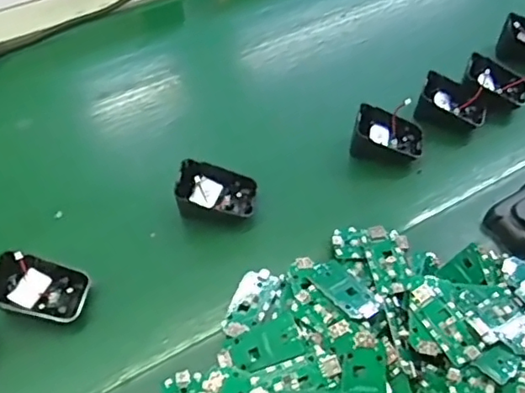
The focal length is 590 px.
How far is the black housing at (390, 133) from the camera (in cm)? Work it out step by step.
Opposite edges: (353, 128), (422, 144)
True span ~ 6.8 cm
Span in the image = sqrt((422 - 353)**2 + (144 - 128)**2) = 71 px
Depth = focal length * true span / span in the image = 590 * 6.8 / 71 = 56.5 cm
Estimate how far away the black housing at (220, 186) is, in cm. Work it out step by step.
Opposite edges: (174, 189), (256, 189)
True span ~ 7.2 cm
Span in the image = 256 - 174 = 82 px
Depth = focal length * true span / span in the image = 590 * 7.2 / 82 = 51.8 cm
